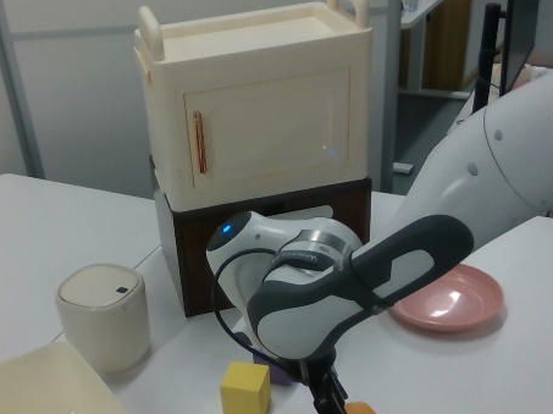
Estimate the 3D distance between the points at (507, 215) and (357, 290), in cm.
15.0
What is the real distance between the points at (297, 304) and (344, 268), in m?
0.065
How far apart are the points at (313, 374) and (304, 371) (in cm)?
1.2
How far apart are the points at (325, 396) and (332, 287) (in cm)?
26.0
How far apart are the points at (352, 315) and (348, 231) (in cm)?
13.7
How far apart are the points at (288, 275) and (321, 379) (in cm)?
22.0
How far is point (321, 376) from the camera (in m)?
0.945
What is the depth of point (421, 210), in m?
0.671
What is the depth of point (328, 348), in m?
0.777
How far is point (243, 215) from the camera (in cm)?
87.0
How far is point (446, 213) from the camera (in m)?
0.661
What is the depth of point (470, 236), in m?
0.667
